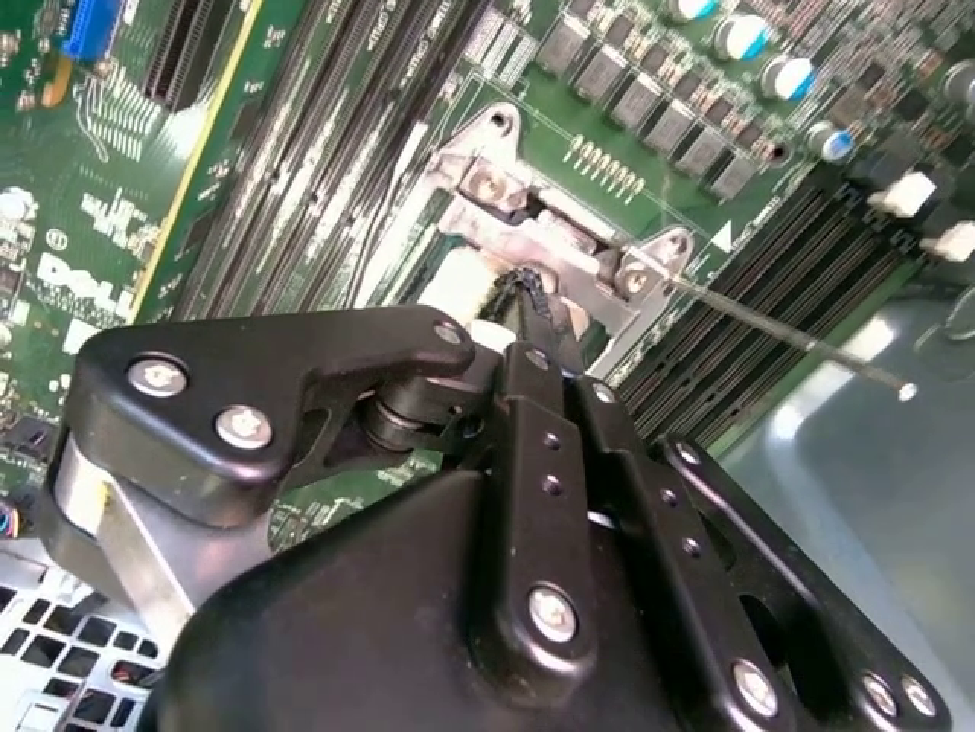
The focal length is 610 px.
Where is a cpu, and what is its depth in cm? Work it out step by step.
Location: (459, 281)
Edge pixels: (437, 270), (486, 298)
Span in pixels = sqrt((486 - 437)^2 + (298 - 270)^2) = 56 px
Actual span ≈ 1.5 cm
Depth = focal length * actual span / span in pixels = 610 * 1.5 / 56 = 16.3 cm
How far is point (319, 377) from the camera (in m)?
0.089
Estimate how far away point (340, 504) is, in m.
0.210
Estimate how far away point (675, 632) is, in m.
0.074
